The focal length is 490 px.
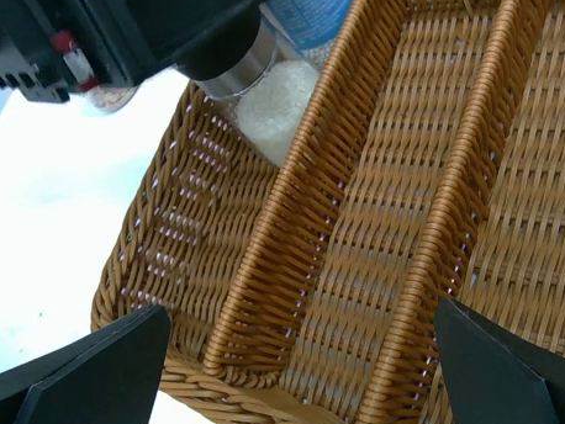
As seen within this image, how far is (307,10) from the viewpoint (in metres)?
0.270

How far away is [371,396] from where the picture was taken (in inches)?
6.92

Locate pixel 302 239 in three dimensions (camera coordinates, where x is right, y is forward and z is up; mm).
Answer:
(11, 266, -15)

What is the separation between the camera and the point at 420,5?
0.307m

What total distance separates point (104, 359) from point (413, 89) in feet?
0.811

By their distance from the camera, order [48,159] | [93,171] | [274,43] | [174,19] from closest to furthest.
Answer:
[174,19] < [274,43] < [93,171] < [48,159]

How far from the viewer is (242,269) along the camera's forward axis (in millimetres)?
237

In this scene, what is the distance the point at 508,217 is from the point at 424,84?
0.339 feet

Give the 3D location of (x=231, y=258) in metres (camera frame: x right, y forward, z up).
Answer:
(-0.033, 0.317, -0.030)

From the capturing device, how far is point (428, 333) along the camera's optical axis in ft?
0.673

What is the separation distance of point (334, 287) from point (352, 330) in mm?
28

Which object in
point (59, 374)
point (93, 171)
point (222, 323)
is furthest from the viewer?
point (93, 171)

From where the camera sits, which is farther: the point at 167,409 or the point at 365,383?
the point at 167,409

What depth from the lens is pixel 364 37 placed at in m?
0.283

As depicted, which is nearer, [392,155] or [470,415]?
[470,415]

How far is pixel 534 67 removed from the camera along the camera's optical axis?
25.6 centimetres

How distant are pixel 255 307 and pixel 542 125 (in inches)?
6.80

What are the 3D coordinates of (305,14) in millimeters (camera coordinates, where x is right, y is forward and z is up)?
(13, 271, 107)

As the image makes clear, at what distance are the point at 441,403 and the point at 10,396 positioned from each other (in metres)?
0.187

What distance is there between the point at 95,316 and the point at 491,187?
229 mm

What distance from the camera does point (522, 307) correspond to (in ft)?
0.688

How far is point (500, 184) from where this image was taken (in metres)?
0.239

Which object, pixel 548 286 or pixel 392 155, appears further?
pixel 392 155
